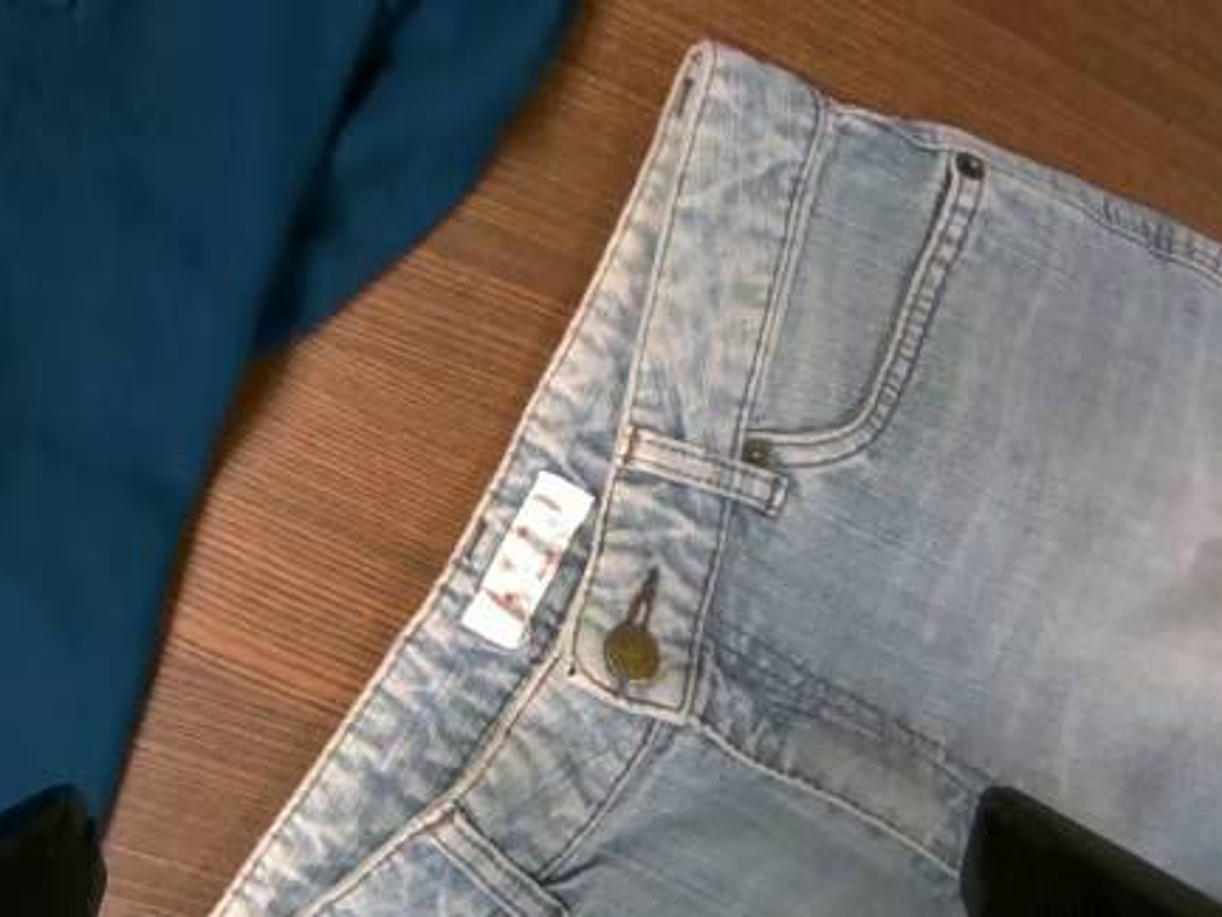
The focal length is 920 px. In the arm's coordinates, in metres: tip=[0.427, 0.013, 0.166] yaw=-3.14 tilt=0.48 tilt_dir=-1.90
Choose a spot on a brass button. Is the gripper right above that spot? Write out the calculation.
Brass button: pixel (630, 647)
Where the gripper would land: (438, 622)
Error right in the image ≈ 0.057 m
Error up in the image ≈ -0.008 m
Image right, in the arm's axes = (cos(yaw), sin(yaw)) = (cos(-3.14), sin(-3.14)) = (-1.000, -0.002)
Image up, in the arm's axes = (-sin(yaw), cos(yaw)) = (0.002, -1.000)
Move = error right × image right + error up × image up = 0.057 × (-1.000, -0.002) + (-0.008) × (0.002, -1.000) = (-0.057, 0.008) m
Target = tip + move = (0.427, 0.013) + (-0.057, 0.008) = (0.370, 0.021) m
Distance to move = √((-0.057)² + 0.008²) = 0.058 m
Lined up (within 0.02 m)? 0.058 ≥ 0.02, so no
